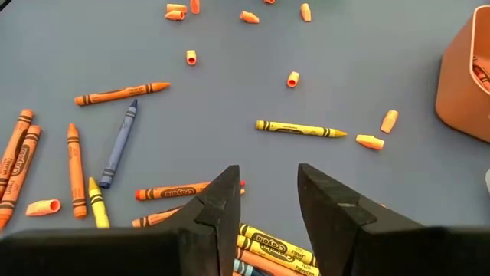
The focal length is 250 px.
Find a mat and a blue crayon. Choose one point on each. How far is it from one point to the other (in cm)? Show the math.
Mat: at (298, 157), depth ≈ 23.8 cm
Blue crayon: at (119, 144), depth ≈ 22.4 cm
Gap across the image ≈ 16.5 cm
Depth gap = 23.8 - 22.4 = 1.4 cm
Distance = √(gap across the image² + depth gap²) = √(16.5² + 1.4²) = 16.6 cm
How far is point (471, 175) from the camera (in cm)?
24.4
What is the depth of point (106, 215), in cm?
19.5
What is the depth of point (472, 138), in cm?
26.6
